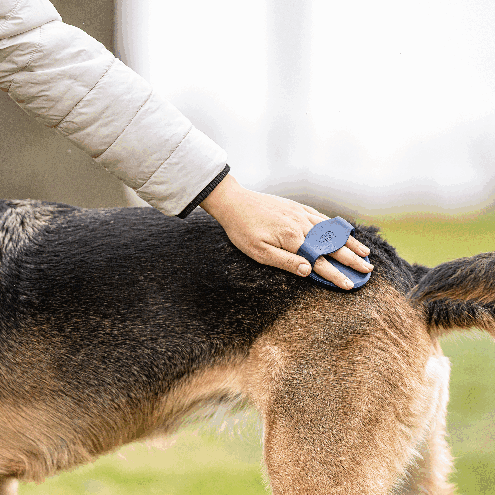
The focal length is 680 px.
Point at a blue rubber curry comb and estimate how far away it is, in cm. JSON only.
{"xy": [327, 245], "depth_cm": 69.2}
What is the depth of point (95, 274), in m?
0.722
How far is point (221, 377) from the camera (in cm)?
71.7
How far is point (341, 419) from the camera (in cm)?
66.5
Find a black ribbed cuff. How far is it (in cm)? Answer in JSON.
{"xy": [204, 193], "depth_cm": 70.2}
